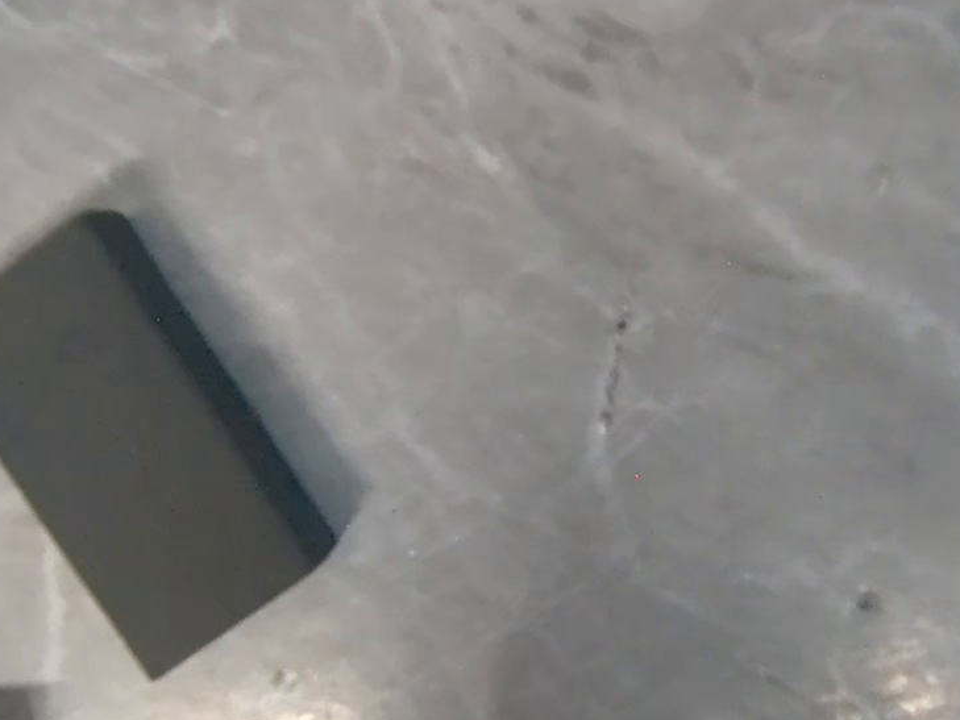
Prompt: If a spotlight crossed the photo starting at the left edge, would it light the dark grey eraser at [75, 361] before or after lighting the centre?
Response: before

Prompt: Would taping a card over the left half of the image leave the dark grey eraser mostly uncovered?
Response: no

